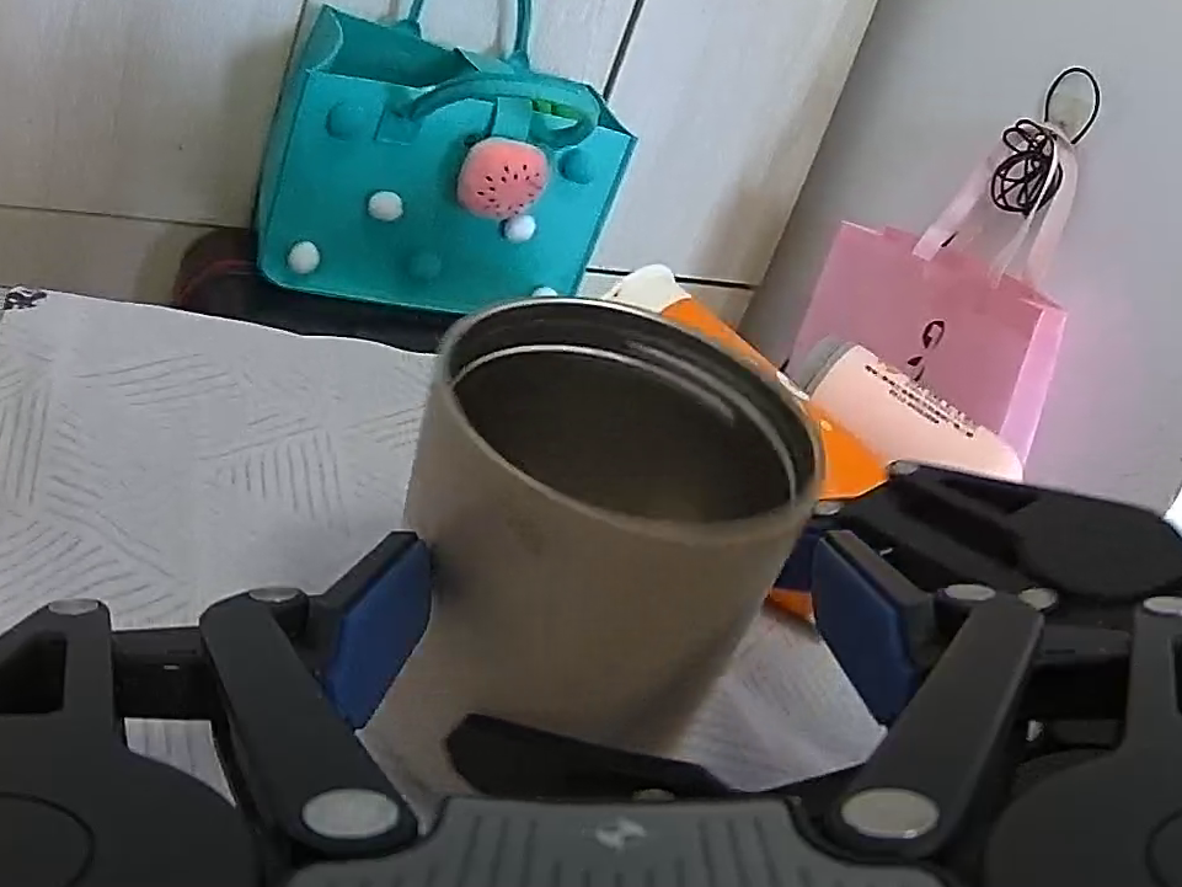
How far should the jaws open to grab the tan metal cup near [592, 535]?

6.3 cm

The tan metal cup near [592, 535] vs the white table near [137, 437], which is nearer the lens?

the tan metal cup

what depth is the teal bag near [444, 178] at

72.9 cm

